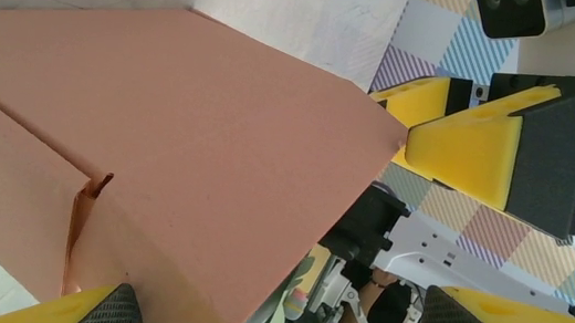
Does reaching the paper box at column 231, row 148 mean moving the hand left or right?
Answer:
left
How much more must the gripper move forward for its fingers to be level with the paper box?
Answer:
4.3 centimetres
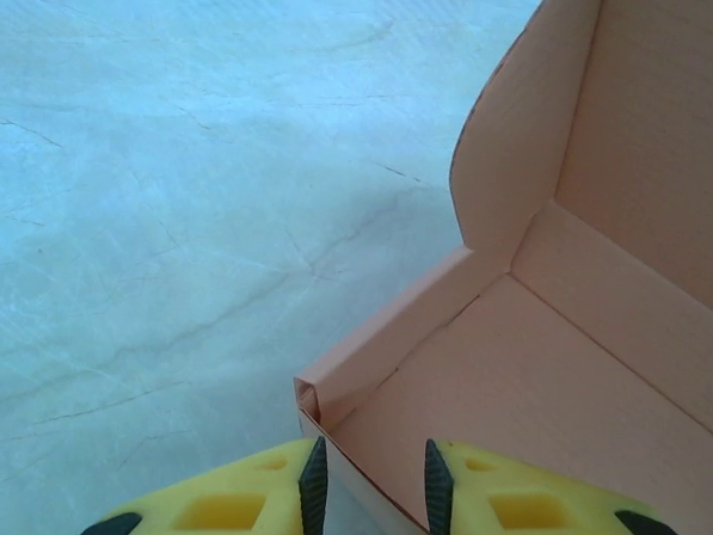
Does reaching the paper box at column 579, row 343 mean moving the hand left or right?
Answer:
right
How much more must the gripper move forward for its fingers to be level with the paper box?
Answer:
7.6 centimetres
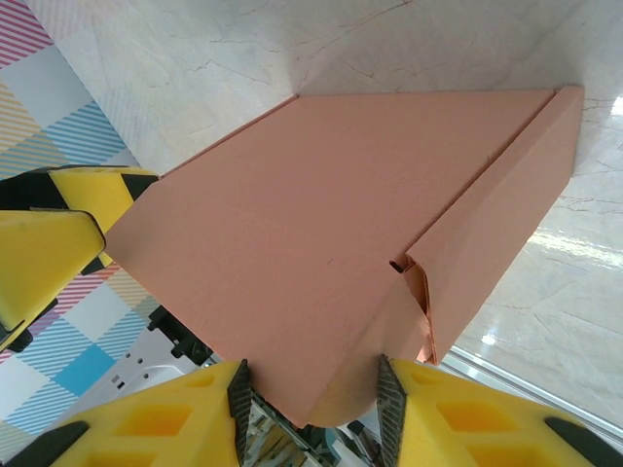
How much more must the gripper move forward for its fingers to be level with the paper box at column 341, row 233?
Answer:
3.3 centimetres
